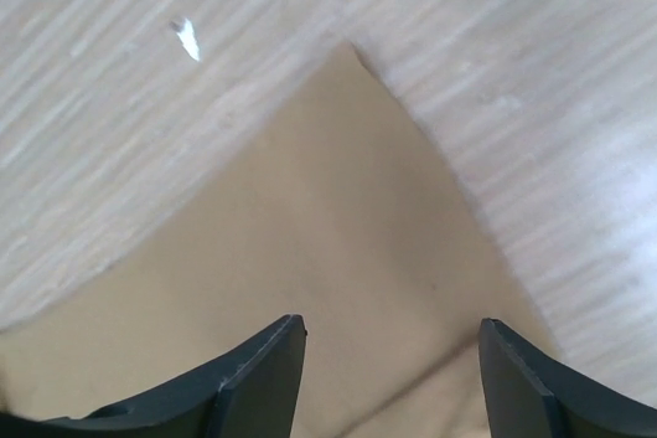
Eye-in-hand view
Straight-line range from the fingertips to the small white scrap: 0.214 m.
